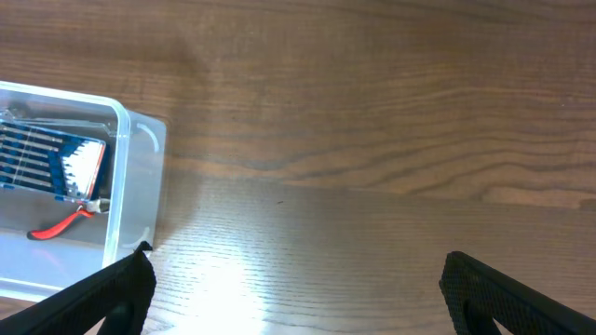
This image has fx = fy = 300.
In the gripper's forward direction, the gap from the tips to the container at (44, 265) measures 20.8 centimeters.
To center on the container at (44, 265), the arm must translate left.
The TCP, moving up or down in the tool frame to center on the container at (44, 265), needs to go 19.1 centimeters down.
